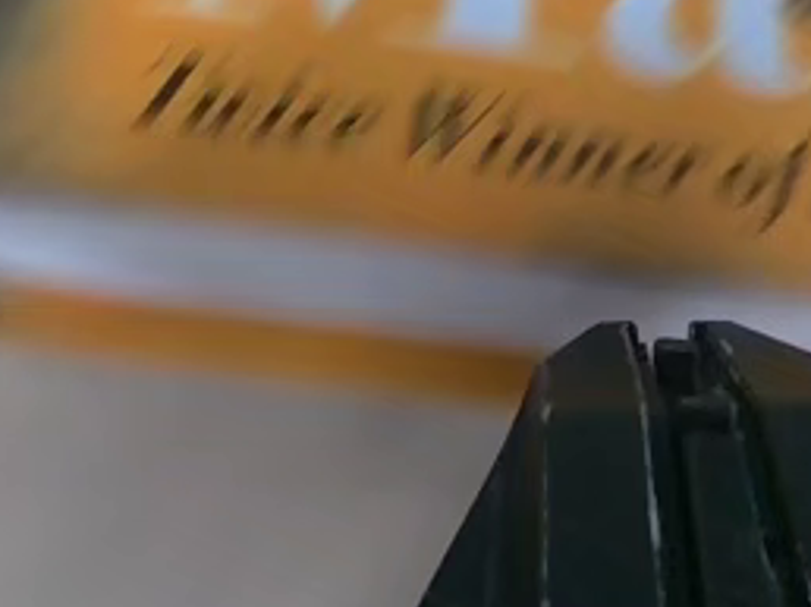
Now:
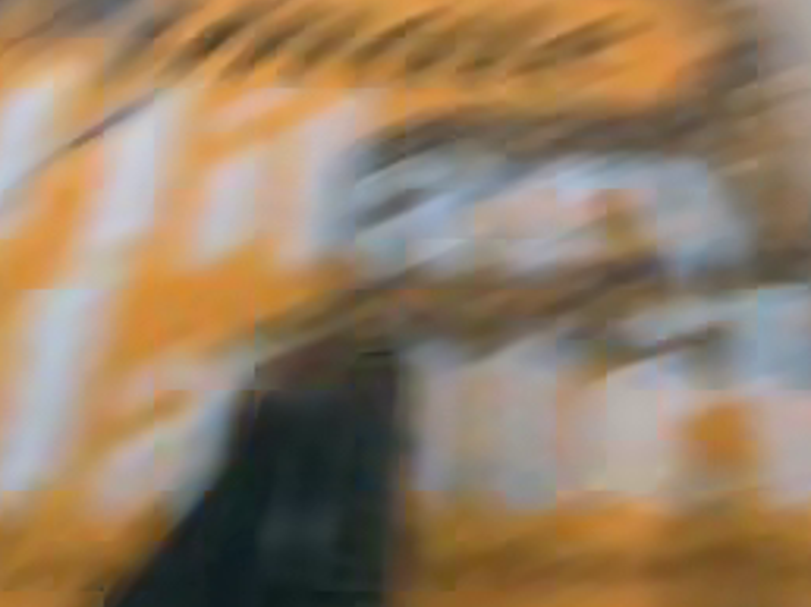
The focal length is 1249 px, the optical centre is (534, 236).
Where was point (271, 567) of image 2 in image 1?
on the gripper
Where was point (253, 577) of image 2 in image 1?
on the gripper
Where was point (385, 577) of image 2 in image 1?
on the gripper
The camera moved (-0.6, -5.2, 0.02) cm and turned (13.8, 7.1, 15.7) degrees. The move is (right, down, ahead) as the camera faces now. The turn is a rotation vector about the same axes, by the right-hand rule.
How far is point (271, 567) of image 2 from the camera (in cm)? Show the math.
Same point in image 1: it moves with the camera, so can't triangulate
Depth by eye ~ 7.0 cm
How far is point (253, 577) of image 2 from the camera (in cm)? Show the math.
Same point in image 1: it moves with the camera, so can't triangulate
Depth by eye ~ 7.0 cm
